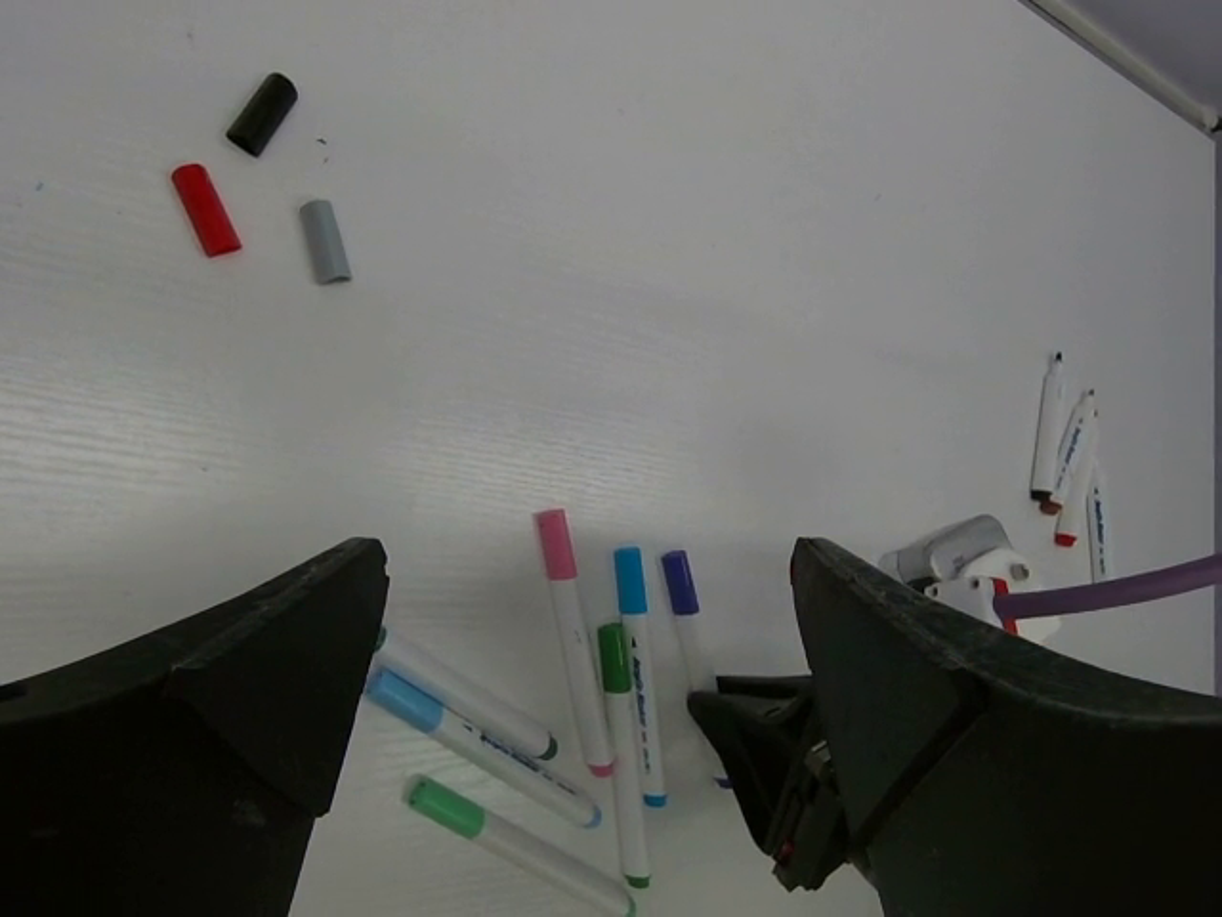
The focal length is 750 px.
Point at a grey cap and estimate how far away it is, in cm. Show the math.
Pixel: (325, 243)
Edge pixels: (313, 202), (335, 281)
Apparent size = √((335 − 313)² + (281 − 202)²) = 82 px
Real size ≈ 3.1 cm
Distance from the camera = focal length × real size / apparent size = 750 × 3.1 / 82 = 28.4 cm
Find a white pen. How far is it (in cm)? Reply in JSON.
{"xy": [1054, 381], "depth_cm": 53.5}
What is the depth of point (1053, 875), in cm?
6.5
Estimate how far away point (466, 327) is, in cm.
31.7
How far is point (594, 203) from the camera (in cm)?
35.1
